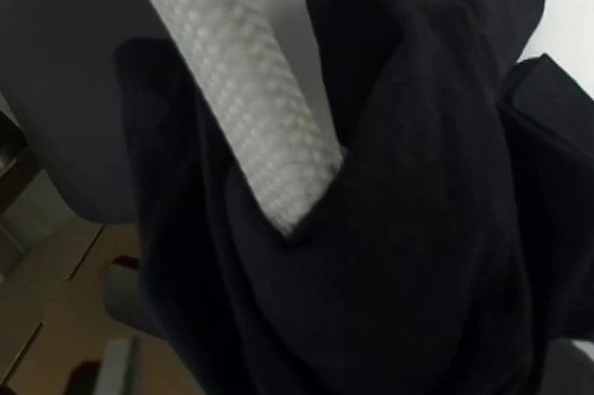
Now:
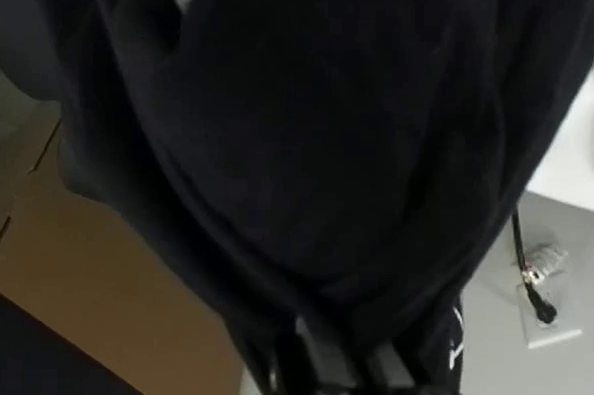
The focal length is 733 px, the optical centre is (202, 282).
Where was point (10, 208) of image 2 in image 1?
[42, 314]
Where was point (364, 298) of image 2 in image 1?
moved
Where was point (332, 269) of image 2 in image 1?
moved
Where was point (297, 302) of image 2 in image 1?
moved
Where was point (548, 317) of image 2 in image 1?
out of view
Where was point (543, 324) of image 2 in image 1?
out of view
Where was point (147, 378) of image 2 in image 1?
out of view
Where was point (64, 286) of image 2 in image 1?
out of view
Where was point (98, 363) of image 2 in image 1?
out of view
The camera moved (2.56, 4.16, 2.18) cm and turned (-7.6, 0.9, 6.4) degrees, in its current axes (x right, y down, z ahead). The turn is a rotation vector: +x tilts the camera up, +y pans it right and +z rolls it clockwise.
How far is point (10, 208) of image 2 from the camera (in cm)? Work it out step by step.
Same point in image 1: (42, 314)
Lens distortion: small
Without the rotation = (42, 314) rotated by (7.6, -0.9, -6.4) degrees = (29, 235)
Parallax in y = 235 − 208 = 27 px
Pixels from centre = 235 − 282 = -47 px
Depth = (focal length × move down − pixels from centre × move ahead) ÷ parallax = (733 × 4.16 − (-47) × 2.18) ÷ 27 = (3049.28 − (-102.46)) ÷ 27 = 3151.74 ÷ 27 = 116.7 cm
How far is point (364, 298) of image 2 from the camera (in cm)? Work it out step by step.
Same point in image 1: it moved, so can't triangulate
Estimated depth ≈ 15.5 cm
